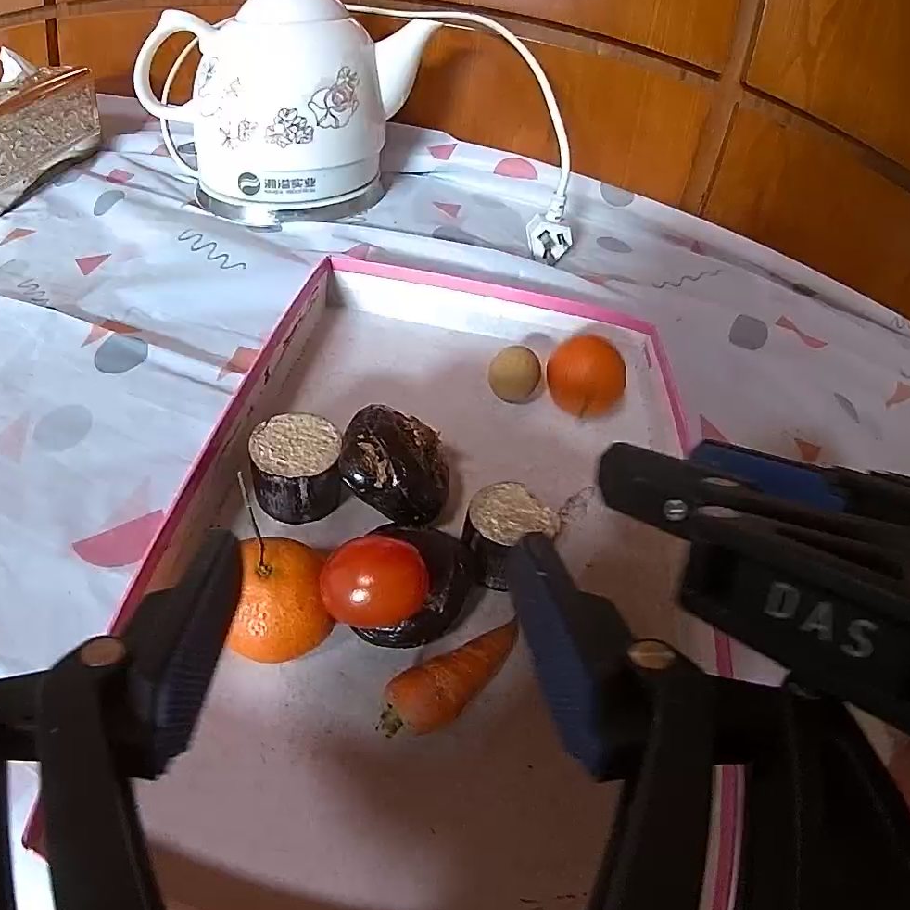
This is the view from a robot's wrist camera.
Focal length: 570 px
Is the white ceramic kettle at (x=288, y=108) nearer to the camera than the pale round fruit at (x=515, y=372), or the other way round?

The pale round fruit

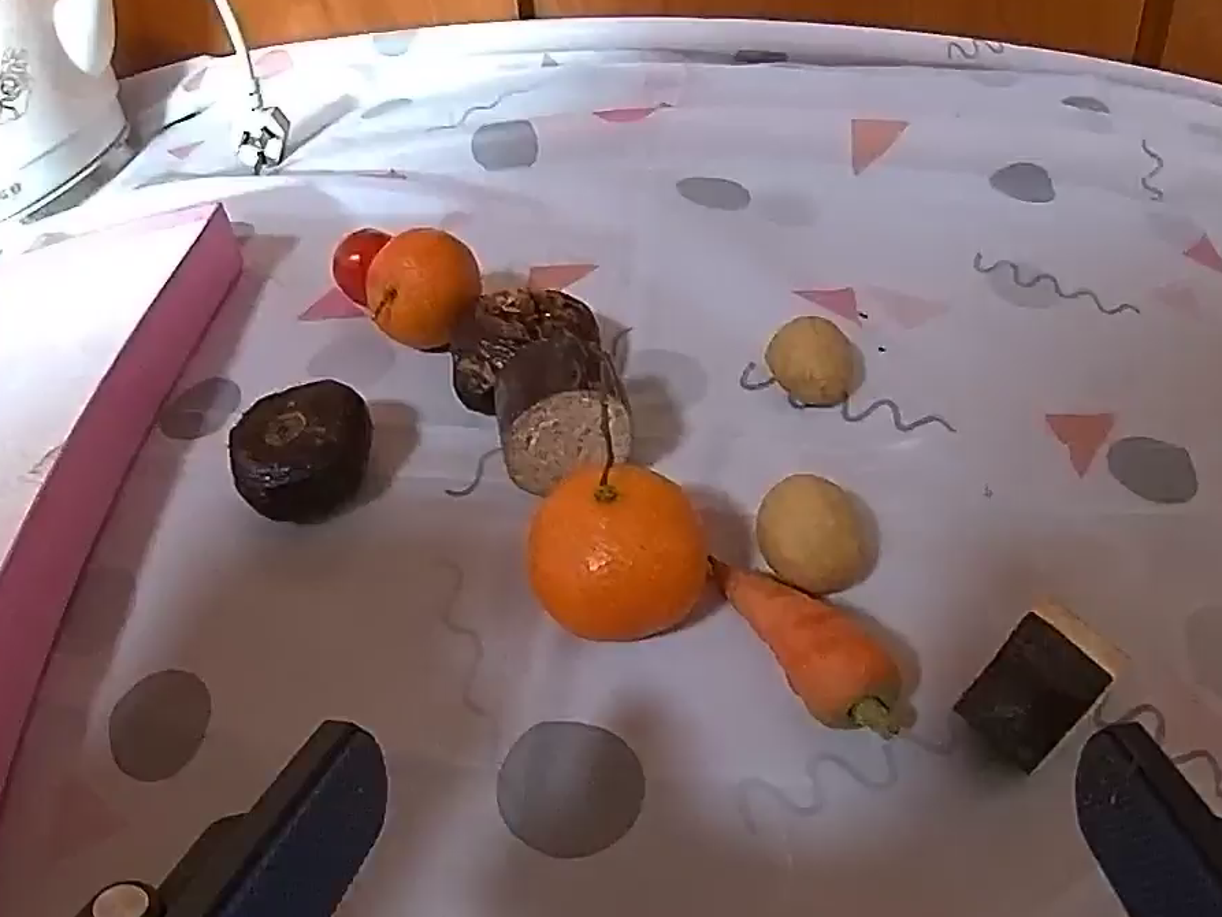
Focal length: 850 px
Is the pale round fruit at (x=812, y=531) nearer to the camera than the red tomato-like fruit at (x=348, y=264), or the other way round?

The pale round fruit

